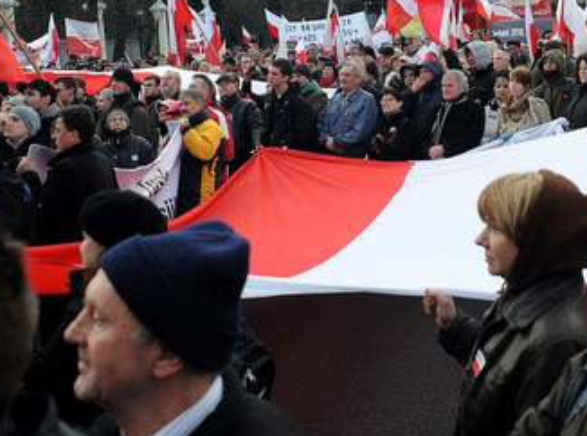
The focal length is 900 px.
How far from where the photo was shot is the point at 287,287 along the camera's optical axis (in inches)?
193

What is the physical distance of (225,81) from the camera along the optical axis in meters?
10.3

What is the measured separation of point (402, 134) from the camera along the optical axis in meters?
9.37

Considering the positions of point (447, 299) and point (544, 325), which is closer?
point (544, 325)

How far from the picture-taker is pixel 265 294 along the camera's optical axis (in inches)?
195

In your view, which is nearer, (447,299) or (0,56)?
(447,299)

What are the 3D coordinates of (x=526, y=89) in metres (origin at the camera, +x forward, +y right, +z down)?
(8.56, 2.21, -1.23)

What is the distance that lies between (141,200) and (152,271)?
56.2 inches

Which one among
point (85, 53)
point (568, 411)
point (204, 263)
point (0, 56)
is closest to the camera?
point (204, 263)

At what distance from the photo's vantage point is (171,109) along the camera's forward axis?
7902 millimetres

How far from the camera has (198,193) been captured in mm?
7688

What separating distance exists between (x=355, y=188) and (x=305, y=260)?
1.15 meters

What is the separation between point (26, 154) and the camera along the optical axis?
301 inches

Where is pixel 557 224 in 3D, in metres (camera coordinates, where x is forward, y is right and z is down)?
(2.87, 0.83, 0.02)

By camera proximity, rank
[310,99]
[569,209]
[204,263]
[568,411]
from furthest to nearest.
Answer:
[310,99] > [569,209] > [568,411] > [204,263]

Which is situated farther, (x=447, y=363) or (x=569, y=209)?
(x=447, y=363)

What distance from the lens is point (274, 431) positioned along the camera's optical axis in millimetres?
1941

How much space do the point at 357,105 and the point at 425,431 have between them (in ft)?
16.7

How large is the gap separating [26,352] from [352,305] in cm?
603

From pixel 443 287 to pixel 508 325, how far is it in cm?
180

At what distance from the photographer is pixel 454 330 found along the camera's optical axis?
11.0 ft

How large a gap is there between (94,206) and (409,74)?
8361 millimetres

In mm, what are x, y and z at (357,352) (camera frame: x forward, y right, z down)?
(6287, 439, 922)
